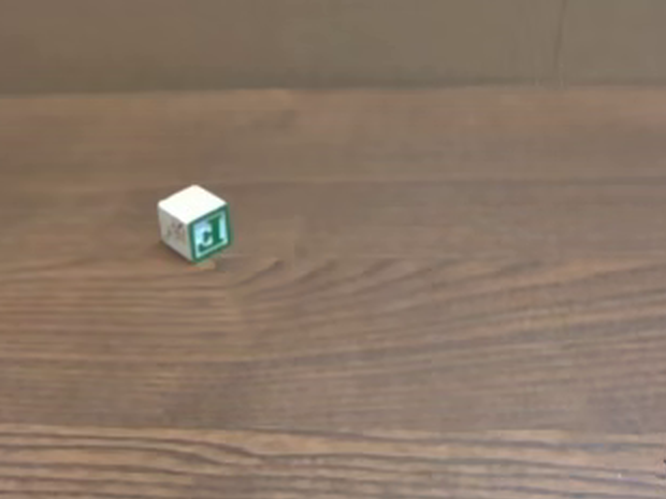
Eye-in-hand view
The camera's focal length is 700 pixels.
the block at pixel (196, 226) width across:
4.2 cm
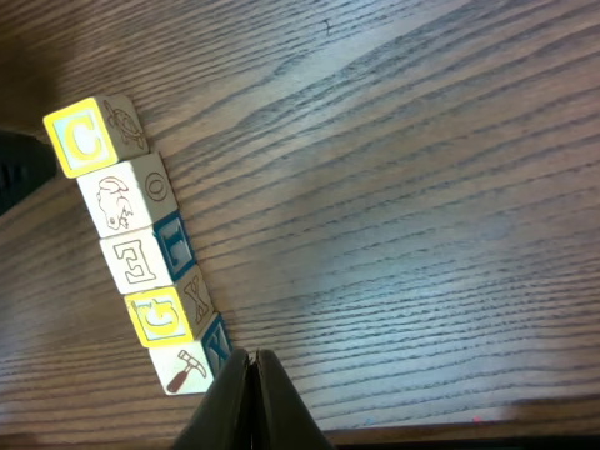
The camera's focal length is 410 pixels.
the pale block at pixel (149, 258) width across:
4.0 cm
